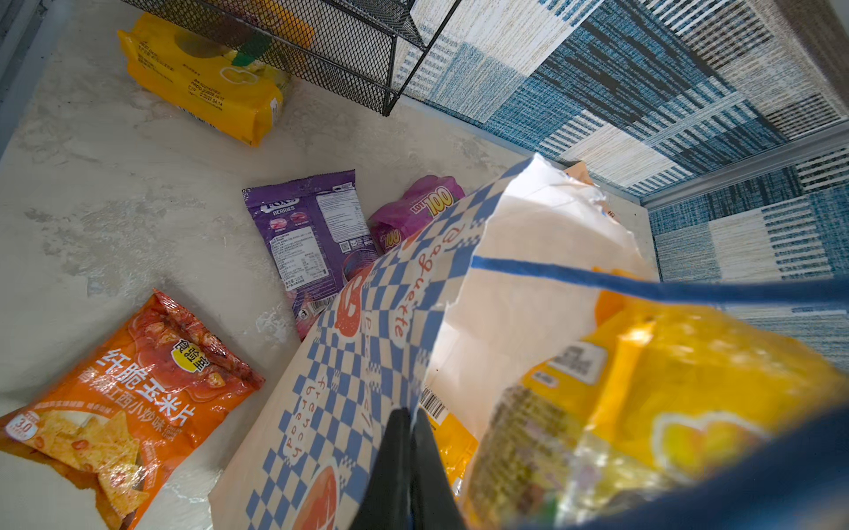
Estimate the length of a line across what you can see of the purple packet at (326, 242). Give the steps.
True span: about 11.6 cm
Edges: (276, 263), (366, 226)
Apparent span = sqrt((366 - 276)^2 + (263 - 226)^2) = 97 px
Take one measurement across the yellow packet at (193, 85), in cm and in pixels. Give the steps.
True span: about 7.6 cm
Edges: (183, 109), (212, 42)
Apparent span = sqrt((212 - 183)^2 + (109 - 42)^2) = 73 px
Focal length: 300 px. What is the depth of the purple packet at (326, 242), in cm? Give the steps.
Depth = focal length * true span / apparent span = 300 * 11.6 / 97 = 35.9 cm
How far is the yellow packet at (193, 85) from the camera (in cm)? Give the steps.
Depth = focal length * true span / apparent span = 300 * 7.6 / 73 = 31.2 cm
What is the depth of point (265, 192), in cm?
34.3
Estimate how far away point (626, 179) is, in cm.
73.5
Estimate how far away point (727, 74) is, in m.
0.471
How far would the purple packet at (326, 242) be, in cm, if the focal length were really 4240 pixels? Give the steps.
Depth = focal length * true span / apparent span = 4240 * 11.6 / 97 = 507.1 cm
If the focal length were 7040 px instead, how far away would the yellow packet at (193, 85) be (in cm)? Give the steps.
Depth = focal length * true span / apparent span = 7040 * 7.6 / 73 = 732.9 cm
